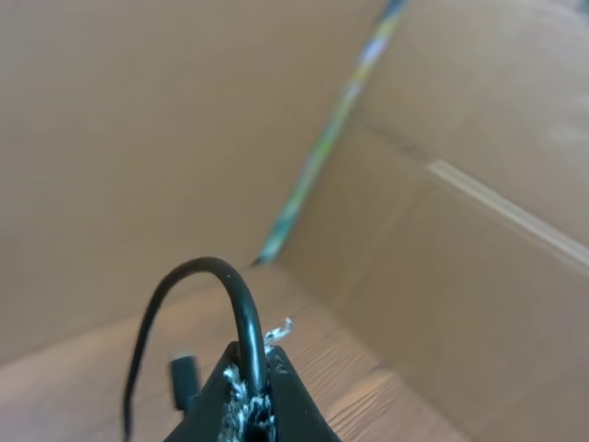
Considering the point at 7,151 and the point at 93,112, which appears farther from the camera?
the point at 93,112

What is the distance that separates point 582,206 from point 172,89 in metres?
0.670

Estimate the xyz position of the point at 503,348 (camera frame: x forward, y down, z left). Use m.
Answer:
(0.780, 0.240, -0.392)

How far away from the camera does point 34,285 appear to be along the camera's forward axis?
1.794 feet

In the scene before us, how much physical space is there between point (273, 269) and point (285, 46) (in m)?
0.589

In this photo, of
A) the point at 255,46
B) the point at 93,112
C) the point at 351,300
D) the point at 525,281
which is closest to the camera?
the point at 93,112

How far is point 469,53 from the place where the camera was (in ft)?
2.469

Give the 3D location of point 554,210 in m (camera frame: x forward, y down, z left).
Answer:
(0.706, -0.018, -0.437)

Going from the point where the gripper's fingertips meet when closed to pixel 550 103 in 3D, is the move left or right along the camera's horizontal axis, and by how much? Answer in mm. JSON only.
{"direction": "right", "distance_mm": 430}

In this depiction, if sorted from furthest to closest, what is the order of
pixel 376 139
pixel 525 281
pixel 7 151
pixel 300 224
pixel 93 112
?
pixel 300 224 > pixel 376 139 > pixel 525 281 > pixel 93 112 > pixel 7 151

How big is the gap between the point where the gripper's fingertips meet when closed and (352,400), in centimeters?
79.8

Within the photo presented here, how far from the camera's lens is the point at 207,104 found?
1.964 feet

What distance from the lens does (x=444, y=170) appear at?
80.6cm

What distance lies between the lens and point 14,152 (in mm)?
420

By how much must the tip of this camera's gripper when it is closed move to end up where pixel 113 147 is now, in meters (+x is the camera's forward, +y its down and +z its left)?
(0.421, -0.132, 0.234)

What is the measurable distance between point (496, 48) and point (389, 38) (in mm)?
208

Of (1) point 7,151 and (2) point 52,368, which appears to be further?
(2) point 52,368

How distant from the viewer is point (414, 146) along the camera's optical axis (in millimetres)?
837

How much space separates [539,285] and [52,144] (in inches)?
31.40

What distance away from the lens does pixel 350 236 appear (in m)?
0.956

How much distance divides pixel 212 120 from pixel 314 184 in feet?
1.368

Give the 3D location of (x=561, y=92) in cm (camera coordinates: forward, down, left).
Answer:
(67.9, -20.8, -43.1)

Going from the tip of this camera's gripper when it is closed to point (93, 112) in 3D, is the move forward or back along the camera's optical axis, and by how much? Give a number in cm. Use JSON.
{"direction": "forward", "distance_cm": 36.9}

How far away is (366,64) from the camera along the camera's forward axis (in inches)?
34.24

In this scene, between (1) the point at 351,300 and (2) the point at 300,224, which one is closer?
(1) the point at 351,300

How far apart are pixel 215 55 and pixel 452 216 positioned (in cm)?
54.0

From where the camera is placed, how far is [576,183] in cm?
68.4
